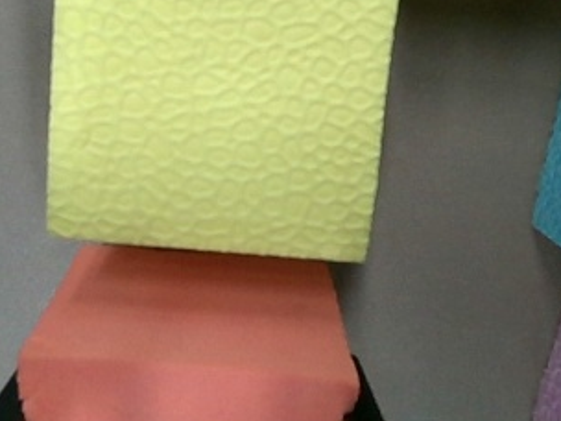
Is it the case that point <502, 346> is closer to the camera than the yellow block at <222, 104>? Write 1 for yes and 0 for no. 0
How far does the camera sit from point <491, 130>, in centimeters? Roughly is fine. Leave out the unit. 19
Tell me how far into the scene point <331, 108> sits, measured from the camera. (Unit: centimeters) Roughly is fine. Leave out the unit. 13
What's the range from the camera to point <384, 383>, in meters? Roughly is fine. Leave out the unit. 0.21
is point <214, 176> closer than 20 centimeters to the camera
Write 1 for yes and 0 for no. 1
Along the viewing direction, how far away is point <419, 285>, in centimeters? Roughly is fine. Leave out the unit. 21
